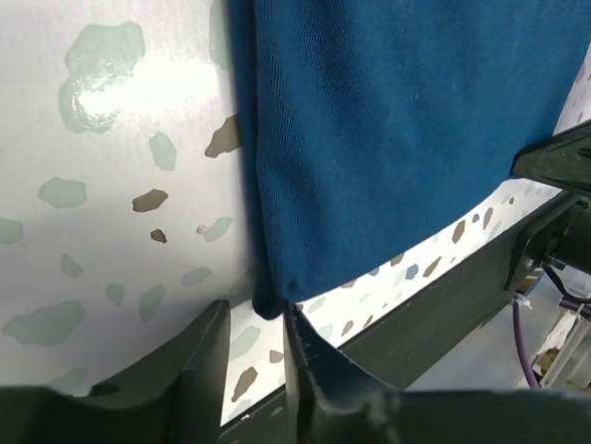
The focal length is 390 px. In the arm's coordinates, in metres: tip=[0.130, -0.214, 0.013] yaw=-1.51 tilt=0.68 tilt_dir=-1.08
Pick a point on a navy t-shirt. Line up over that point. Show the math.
Navy t-shirt: pixel (400, 131)
Where the gripper would land: (240, 294)
Gap right in the picture: about 0.076 m
Gap up in the picture: about 0.053 m
Picture right, in the arm's axes = (cos(yaw), sin(yaw)) = (cos(-1.51), sin(-1.51)) = (0.061, -0.998)
Picture up, in the arm's axes = (-sin(yaw), cos(yaw)) = (0.998, 0.061)
Move = gap right * picture right + gap up * picture up = 0.076 * (0.061, -0.998) + 0.053 * (0.998, 0.061) = (0.058, -0.073) m
Goal = tip + move = (0.130, -0.214) + (0.058, -0.073) = (0.188, -0.287) m
Distance to move = sqrt(0.058^2 + (-0.073)^2) = 0.093 m
Lined up before moving (within 0.02 m)? 0.093 >= 0.02, so no
